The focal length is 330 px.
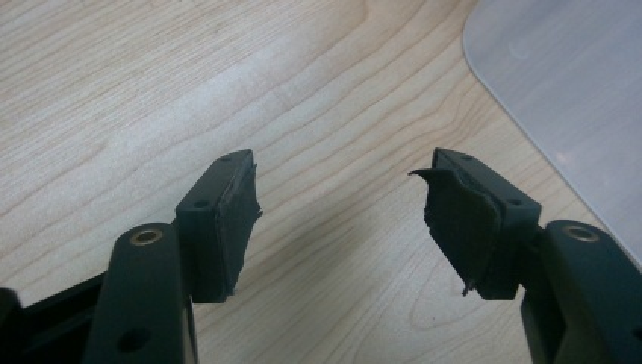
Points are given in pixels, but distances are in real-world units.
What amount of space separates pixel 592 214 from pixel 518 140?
0.046 meters

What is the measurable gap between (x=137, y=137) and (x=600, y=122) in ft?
0.680

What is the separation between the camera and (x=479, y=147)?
0.477 ft

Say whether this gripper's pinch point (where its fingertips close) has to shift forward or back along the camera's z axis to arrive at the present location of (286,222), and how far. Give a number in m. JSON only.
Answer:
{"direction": "forward", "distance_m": 0.024}

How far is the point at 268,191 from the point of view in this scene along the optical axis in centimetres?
13.3

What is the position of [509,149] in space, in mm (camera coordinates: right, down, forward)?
(84, -15, 147)

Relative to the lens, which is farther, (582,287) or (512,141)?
(512,141)

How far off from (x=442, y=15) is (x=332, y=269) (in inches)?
5.10

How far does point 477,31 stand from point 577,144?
0.231 ft

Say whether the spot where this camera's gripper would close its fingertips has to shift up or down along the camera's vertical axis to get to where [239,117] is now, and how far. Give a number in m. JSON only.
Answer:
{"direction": "up", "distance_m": 0.023}

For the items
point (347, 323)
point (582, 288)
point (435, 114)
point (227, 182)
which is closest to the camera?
point (582, 288)

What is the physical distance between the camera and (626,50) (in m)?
0.163

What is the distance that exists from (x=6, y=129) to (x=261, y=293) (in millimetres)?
119

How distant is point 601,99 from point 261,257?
0.572 ft

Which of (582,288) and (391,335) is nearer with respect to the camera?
(582,288)

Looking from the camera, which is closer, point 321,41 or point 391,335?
point 391,335

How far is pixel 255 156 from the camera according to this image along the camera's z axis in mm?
135

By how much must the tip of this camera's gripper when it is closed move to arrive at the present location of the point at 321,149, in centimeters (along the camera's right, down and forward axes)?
(-0.4, -0.9, 3.1)

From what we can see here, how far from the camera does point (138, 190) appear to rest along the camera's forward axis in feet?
0.422

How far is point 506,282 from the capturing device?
0.078m

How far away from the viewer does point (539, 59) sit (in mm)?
157

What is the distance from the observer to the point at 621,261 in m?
0.062

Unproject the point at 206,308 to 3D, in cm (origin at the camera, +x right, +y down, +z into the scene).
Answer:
(-4.3, 4.7, 12.3)

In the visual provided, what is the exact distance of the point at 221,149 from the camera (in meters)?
0.135

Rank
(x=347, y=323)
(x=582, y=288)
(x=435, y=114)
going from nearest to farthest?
(x=582, y=288) → (x=347, y=323) → (x=435, y=114)

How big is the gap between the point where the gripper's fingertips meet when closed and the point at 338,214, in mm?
32

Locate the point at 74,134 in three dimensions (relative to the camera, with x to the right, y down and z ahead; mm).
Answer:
(-99, -19, 130)
